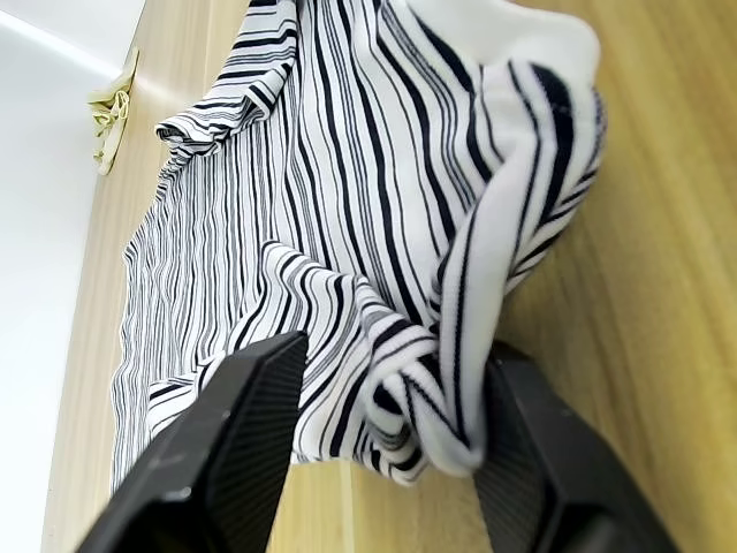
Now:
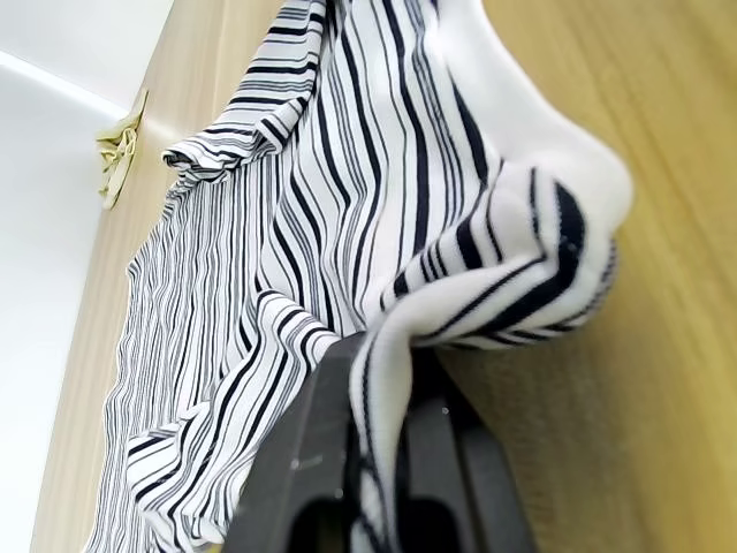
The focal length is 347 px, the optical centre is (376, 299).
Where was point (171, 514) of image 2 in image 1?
hidden
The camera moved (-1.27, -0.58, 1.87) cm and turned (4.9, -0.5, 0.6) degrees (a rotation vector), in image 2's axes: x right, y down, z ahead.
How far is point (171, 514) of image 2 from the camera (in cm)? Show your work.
Same point in image 1: hidden, so can't triangulate
Depth ≈ 17.5 cm
